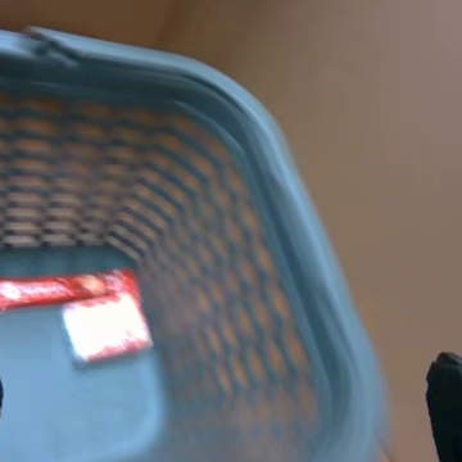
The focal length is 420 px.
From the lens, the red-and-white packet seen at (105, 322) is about 44cm away.
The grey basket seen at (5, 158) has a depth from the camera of 33cm.
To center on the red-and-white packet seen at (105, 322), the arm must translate left.
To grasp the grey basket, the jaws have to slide left.
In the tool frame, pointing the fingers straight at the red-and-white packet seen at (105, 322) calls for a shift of 12cm to the left and 21cm down.
